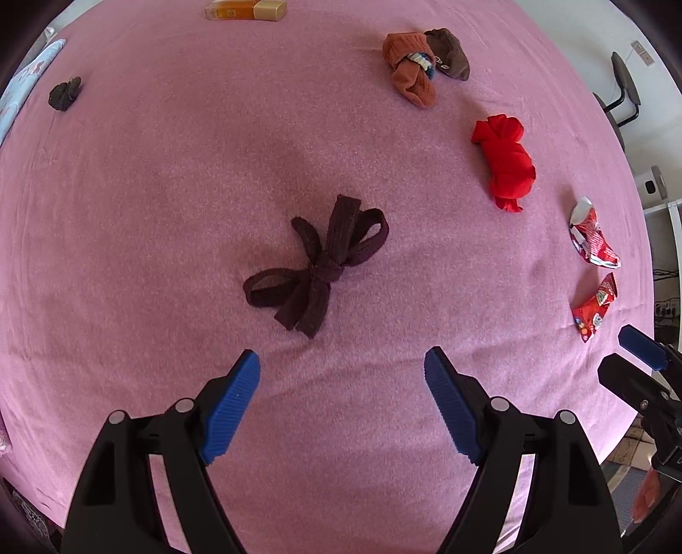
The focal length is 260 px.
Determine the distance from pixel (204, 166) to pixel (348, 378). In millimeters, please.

It comes to 200mm.

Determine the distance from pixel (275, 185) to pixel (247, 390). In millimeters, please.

It comes to 146mm.

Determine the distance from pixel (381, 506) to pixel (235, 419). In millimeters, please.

It comes to 190mm.

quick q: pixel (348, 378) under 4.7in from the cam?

Nope.

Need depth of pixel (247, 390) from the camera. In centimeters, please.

About 9.8cm.

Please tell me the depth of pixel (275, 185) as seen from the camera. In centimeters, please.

Around 18.3cm.

